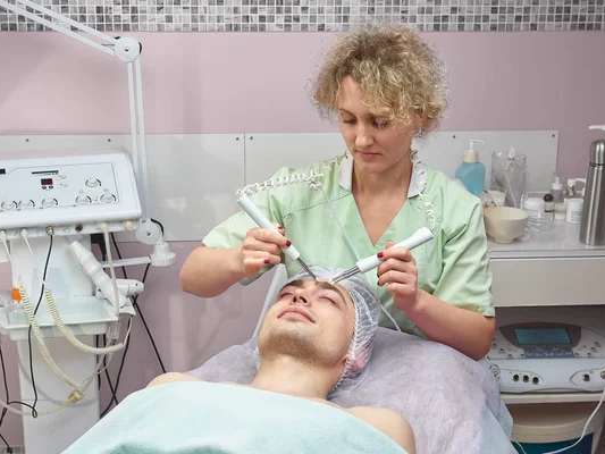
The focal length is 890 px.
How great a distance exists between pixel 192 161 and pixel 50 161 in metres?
0.44

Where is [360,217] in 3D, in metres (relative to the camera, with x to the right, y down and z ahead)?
(0.13, -0.02, 1.92)

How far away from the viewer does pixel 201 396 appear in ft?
4.71

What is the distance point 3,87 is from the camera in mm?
2377

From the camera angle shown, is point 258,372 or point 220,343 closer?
point 258,372

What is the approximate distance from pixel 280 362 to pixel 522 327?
99 cm

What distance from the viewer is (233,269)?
180 cm

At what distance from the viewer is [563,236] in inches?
91.0

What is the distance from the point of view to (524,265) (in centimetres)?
218

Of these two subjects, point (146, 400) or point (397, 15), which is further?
point (397, 15)

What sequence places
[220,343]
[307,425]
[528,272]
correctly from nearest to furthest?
1. [307,425]
2. [528,272]
3. [220,343]

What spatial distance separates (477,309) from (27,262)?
41.9 inches

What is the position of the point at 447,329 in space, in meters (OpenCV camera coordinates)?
(0.29, 0.21, 1.79)

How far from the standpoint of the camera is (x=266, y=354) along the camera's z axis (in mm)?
1702

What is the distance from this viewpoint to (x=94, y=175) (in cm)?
218

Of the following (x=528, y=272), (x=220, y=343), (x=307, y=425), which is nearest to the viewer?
(x=307, y=425)

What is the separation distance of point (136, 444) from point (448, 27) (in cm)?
156

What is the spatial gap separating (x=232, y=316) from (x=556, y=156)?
41.6 inches

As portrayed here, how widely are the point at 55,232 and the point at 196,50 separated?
651 millimetres

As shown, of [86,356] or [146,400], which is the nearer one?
[146,400]

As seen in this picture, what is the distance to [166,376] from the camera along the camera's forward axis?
1625 mm

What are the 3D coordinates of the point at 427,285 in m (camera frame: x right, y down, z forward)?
(0.27, 0.12, 1.89)

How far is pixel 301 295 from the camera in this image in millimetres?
1740
